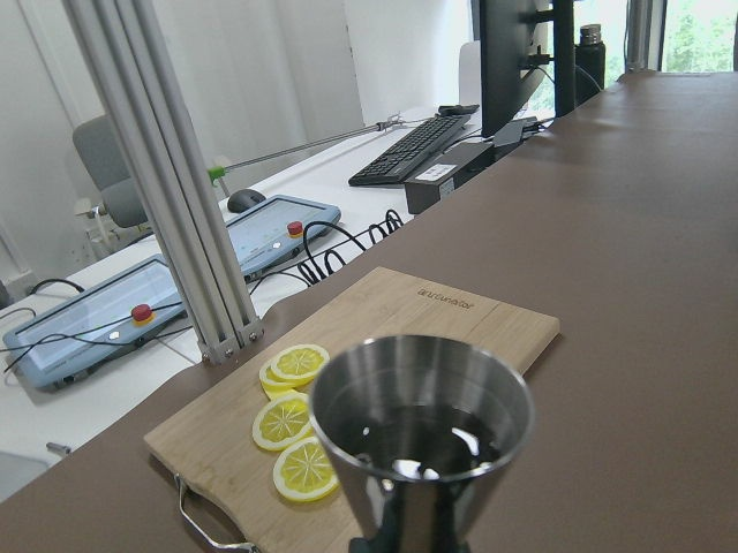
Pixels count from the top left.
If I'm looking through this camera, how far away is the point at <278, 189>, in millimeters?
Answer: 1342 millimeters
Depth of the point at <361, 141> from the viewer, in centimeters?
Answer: 156 centimeters
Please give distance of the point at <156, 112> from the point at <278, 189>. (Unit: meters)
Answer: 0.88 meters
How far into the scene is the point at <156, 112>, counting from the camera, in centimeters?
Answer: 47 centimeters
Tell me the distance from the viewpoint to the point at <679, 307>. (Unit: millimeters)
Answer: 527 millimeters
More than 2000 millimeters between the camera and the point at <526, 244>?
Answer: No
